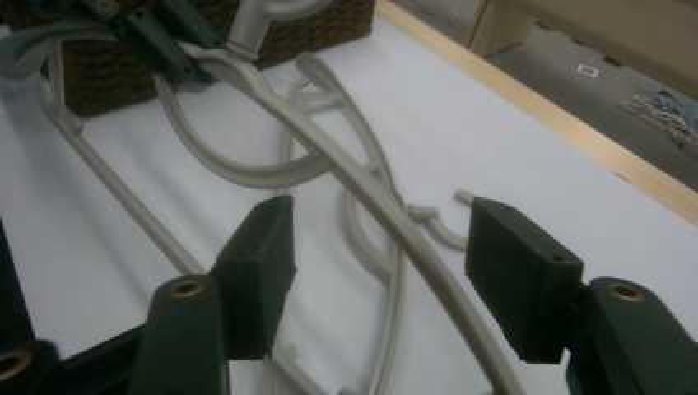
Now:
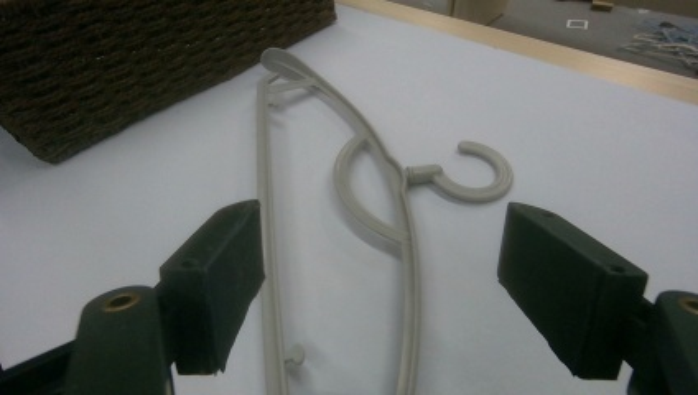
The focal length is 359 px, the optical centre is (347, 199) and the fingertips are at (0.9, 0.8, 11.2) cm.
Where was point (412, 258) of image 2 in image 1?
[399, 288]
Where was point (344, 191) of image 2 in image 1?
[352, 215]
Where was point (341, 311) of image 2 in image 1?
[331, 323]
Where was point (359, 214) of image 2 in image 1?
[360, 238]
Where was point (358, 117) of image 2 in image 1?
[374, 143]
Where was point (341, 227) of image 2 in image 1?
[341, 247]
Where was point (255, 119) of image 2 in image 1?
[282, 120]
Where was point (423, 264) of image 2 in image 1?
[406, 295]
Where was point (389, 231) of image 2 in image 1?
[383, 260]
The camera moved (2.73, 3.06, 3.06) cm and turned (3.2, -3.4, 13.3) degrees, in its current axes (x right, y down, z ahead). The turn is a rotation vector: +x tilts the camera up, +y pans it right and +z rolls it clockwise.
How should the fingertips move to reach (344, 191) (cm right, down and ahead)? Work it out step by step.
Same point in image 1: (352, 215)
Lens distortion: small
Without the rotation = (352, 215) rotated by (-3.2, 3.4, -13.3) degrees = (379, 231)
Disparity in y = 231 - 191 = 40 px
Pixels from centre = 231 - 199 = 32 px
Depth = (focal length × move down - pixels from centre × move ahead) / disparity = (359 × 3.06 - 32 × 3.06) / 40 = (1098.54 - 97.92) / 40 = 1000.62 / 40 = 25.0 cm
Right of the camera = (x - centre x) × depth / focal length = (344 - 347) × 25.0 / 359 = -0.2 cm
Down from the camera = (y - centre y) × depth / focal length = (191 - 199) × 25.0 / 359 = -0.6 cm
Offset = (right, down, depth) - fingertips = (-0.2, -0.6, 25.0) - (0.9, 0.8, 11.2) = (-1.1, -1.4, 13.8) cm
Between the fingers? no
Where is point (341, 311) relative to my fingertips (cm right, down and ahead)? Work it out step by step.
Same point in image 1: (331, 323)
Lens distortion: small
Without the rotation = (331, 323) rotated by (-3.2, 3.4, -13.3) degrees = (384, 344)
Disparity in x = 384 - 341 = 43 px
Pixels from centre = 384 - 347 = 37 px
Depth = (focal length × move right - pixels from centre × move ahead) / disparity = (359 × 2.73 - 37 × 3.06) / 43 = (980.07 - 113.22) / 43 = 866.85 / 43 = 20.2 cm
Right of the camera = (x - centre x) × depth / focal length = (341 - 347) × 20.2 / 359 = -0.3 cm
Down from the camera = (y - centre y) × depth / focal length = (311 - 199) × 20.2 / 359 = 6.3 cm
Offset = (right, down, depth) - fingertips = (-0.3, 6.3, 20.2) - (0.9, 0.8, 11.2) = (-1.2, 5.5, 9.0) cm
Between the fingers? no
